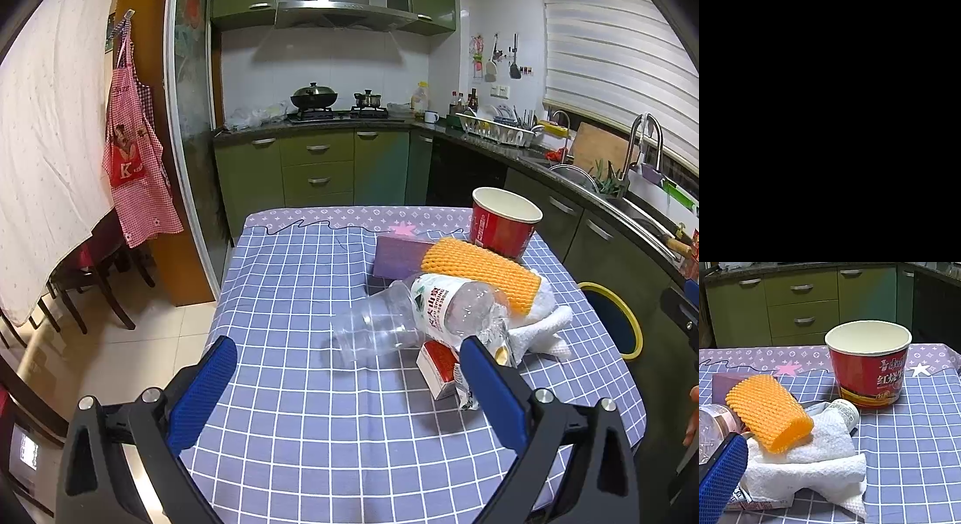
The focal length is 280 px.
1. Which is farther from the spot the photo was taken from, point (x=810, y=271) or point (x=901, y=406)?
point (x=810, y=271)
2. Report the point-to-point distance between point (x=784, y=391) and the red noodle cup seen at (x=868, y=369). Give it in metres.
approx. 0.127 m
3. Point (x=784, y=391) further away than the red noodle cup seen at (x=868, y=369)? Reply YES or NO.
NO
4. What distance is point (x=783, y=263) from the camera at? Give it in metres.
approx. 1.628 m
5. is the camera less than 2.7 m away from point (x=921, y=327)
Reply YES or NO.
YES
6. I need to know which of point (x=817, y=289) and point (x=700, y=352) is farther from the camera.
point (x=817, y=289)
